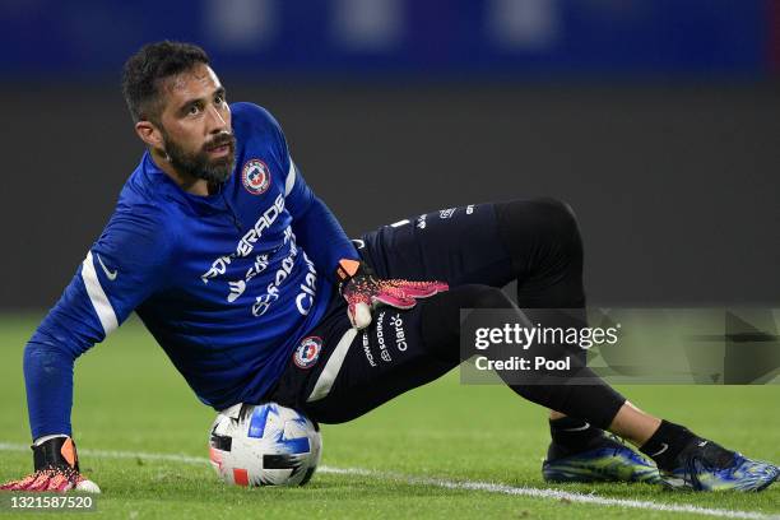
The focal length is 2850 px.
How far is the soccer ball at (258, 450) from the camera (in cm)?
969.5
